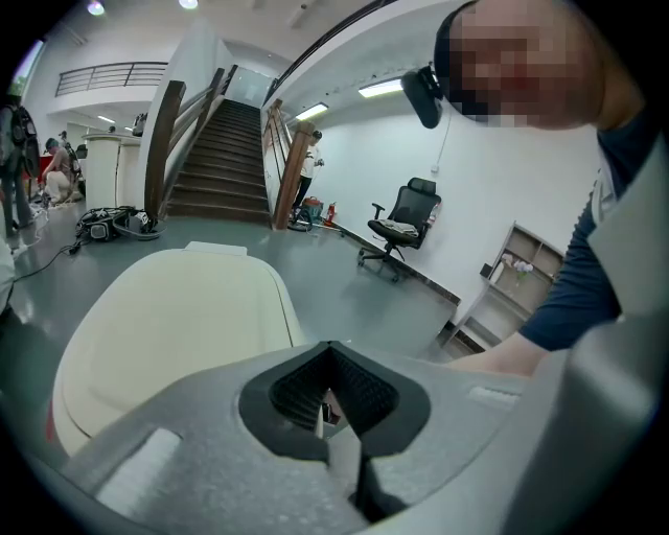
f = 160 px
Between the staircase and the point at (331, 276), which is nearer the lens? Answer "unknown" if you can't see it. the point at (331, 276)
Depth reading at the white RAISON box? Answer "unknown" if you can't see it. unknown
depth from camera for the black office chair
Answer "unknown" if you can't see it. 1.77 metres
